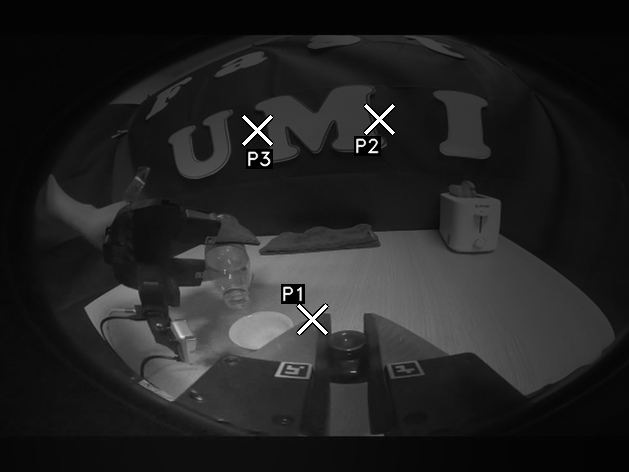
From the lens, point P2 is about 492 mm away.
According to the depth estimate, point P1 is 132 mm from the camera.
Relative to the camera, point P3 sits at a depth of 594 mm.
